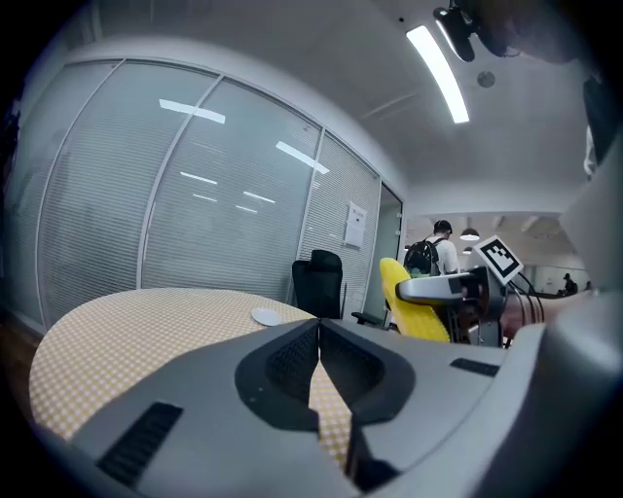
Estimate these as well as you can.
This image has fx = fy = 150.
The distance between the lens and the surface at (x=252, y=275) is 99.9 centimeters.
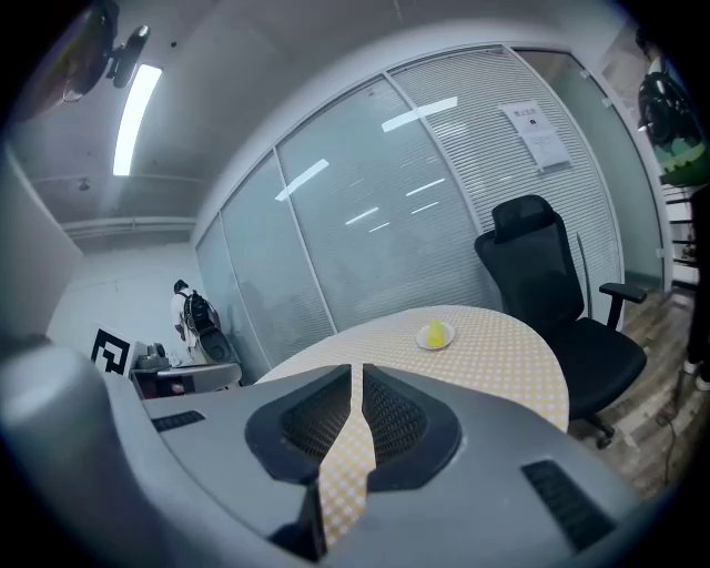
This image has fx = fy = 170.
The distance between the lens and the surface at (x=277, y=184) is 120.4 centimeters.
